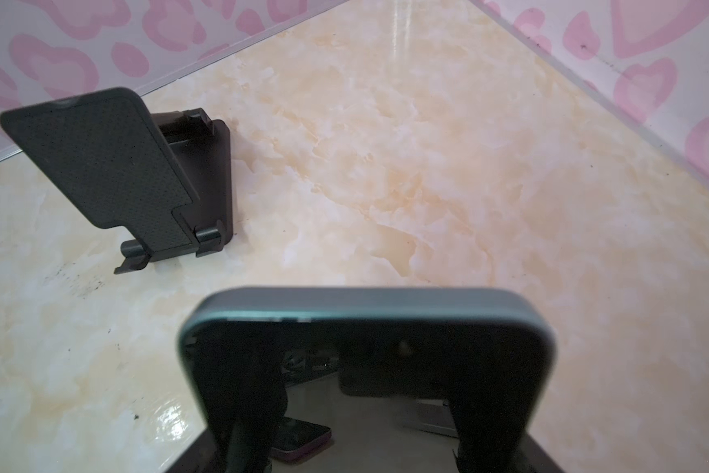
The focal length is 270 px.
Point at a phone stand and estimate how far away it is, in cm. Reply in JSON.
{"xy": [139, 166], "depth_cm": 15.7}
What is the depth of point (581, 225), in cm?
20.1
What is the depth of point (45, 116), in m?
0.136
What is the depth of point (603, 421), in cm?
15.7
